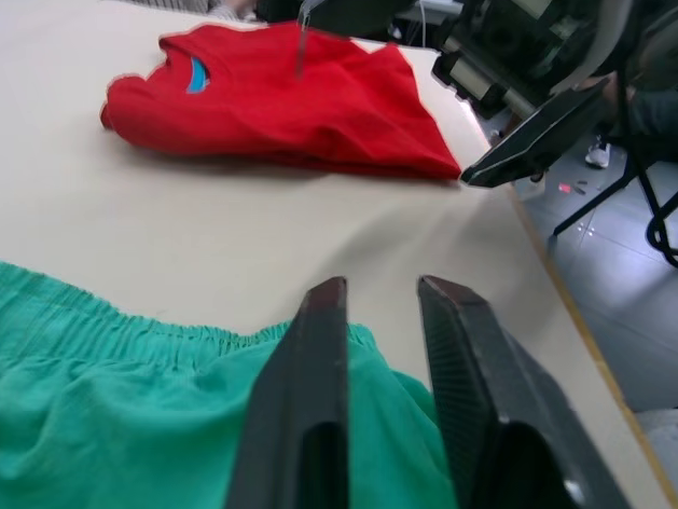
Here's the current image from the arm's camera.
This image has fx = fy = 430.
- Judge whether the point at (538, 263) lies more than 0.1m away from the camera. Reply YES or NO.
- YES
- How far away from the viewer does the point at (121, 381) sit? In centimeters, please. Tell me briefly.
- In this image, the depth of the point at (121, 381) is roughly 12.9cm.
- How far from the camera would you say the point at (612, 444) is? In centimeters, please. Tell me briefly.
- The estimated depth of the point at (612, 444) from the camera is 15.0cm.
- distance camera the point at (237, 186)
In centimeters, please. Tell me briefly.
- The camera is separated from the point at (237, 186) by 23.5cm.
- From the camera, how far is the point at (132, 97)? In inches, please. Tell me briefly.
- The z-distance from the camera to the point at (132, 97) is 9.4in.
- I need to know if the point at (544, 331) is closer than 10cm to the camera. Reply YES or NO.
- NO
